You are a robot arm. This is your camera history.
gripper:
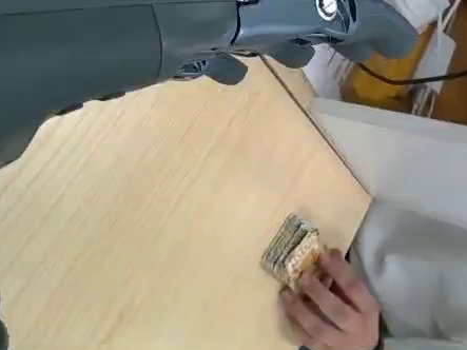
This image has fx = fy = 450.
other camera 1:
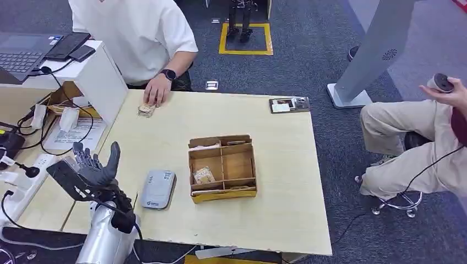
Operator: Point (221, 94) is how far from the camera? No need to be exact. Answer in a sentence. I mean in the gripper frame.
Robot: The camera is 14 inches from point (221, 94).
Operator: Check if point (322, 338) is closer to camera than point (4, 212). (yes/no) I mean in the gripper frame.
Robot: No.
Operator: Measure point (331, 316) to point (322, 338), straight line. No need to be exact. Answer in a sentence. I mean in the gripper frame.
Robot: It's about 1 inch.
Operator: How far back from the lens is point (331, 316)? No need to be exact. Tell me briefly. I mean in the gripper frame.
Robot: Approximately 17 inches.
